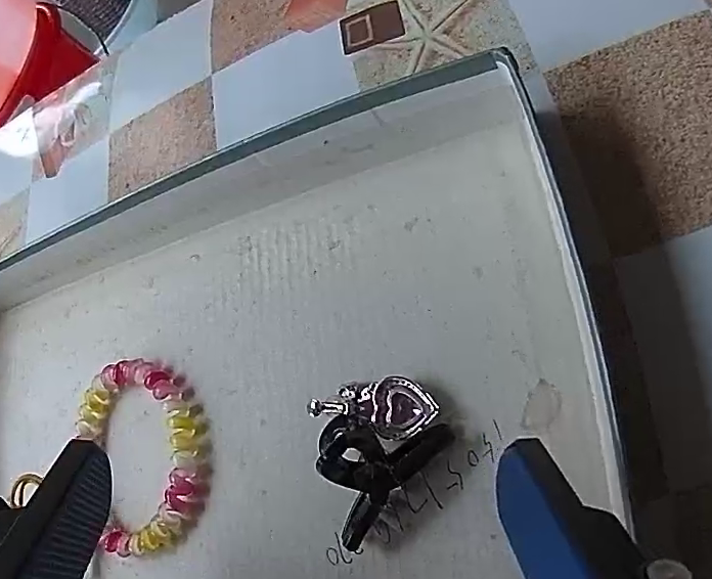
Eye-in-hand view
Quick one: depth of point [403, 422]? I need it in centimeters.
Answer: Approximately 17.4 cm.
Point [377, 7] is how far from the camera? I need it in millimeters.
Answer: 230 mm.
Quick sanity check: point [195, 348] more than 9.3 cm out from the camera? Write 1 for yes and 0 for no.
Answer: 1
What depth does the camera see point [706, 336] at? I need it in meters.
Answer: About 0.151 m from the camera.
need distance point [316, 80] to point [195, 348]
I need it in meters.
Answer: My estimate is 0.111 m.
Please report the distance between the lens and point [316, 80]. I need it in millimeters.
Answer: Looks like 233 mm.
